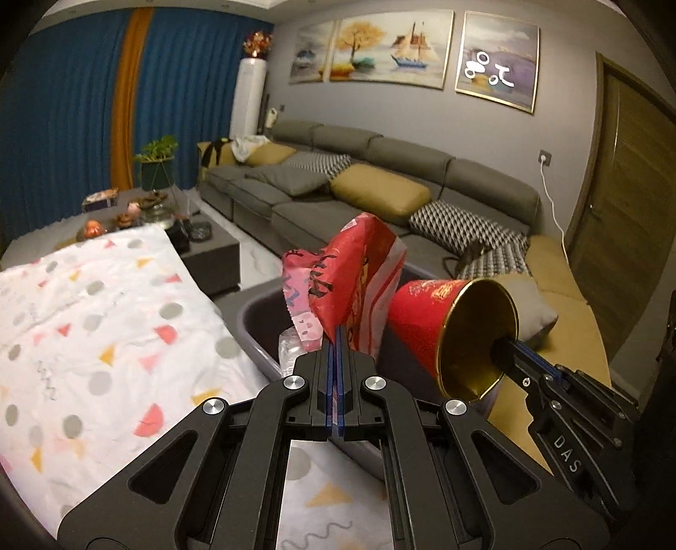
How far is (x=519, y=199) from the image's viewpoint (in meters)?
1.209

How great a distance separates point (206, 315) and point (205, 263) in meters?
0.692

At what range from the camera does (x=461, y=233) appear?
1.189 m

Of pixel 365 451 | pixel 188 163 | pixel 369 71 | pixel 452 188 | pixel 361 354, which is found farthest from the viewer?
pixel 188 163

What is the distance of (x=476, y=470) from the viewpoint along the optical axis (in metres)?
0.041

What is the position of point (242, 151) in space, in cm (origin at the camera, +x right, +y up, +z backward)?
(-91.8, 116.9, -224.3)

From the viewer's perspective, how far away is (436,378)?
0.386 ft

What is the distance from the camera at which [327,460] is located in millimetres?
167

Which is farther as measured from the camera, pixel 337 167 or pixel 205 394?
pixel 337 167

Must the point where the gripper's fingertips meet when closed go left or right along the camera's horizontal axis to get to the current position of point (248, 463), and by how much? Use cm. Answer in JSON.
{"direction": "left", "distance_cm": 2.0}

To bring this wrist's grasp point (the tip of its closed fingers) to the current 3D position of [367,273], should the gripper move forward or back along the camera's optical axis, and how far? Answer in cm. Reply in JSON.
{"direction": "forward", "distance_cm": 2.5}

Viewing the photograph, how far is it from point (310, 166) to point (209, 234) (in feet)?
3.809

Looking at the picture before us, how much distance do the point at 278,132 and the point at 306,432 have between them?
2914 millimetres

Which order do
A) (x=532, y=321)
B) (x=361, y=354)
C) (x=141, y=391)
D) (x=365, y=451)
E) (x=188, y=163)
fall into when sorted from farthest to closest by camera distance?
(x=188, y=163)
(x=532, y=321)
(x=141, y=391)
(x=365, y=451)
(x=361, y=354)

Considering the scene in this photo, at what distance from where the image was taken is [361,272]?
146mm

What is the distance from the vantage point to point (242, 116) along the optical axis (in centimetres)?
257.3

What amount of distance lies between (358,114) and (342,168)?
69.7cm

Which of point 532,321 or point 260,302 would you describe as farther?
point 532,321

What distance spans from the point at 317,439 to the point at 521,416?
14.32 inches

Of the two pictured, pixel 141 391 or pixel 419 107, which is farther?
pixel 419 107

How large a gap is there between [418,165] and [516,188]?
68.5cm

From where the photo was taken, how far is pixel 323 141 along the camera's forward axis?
2.091 metres

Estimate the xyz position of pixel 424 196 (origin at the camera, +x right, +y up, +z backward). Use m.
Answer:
(0.547, 0.448, -1.472)

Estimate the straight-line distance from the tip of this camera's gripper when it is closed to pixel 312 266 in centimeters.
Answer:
3.8

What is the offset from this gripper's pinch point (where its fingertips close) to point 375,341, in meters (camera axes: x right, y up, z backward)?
(0.025, -0.008, -0.020)

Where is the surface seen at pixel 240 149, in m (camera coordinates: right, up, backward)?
(-0.941, 1.190, -2.250)

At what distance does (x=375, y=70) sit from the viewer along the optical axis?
1725 millimetres
